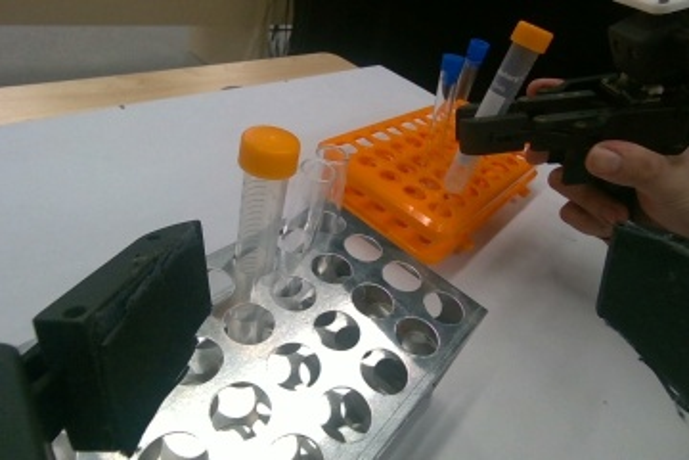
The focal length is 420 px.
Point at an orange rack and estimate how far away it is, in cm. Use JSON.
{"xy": [429, 219], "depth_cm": 27.9}
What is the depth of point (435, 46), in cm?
123.1
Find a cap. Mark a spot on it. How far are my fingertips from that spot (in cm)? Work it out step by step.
Where the fingertips would meet: pixel (394, 257), depth ~ 11.4 cm
Cap: pixel (270, 144), depth ~ 14.3 cm
Ahead = object depth - fingertip depth = 14.3 - 11.4 = 2.9 cm
Right of the fingertips ~ -4.0 cm
Down from the fingertips ~ -3.7 cm
Total distance = sqrt(ahead**2 + right**2 + down**2) = sqrt(2.9**2 + (-4.0)**2 + (-3.7)**2) = 6.2 cm
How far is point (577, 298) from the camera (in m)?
0.34
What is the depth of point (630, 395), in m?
0.27
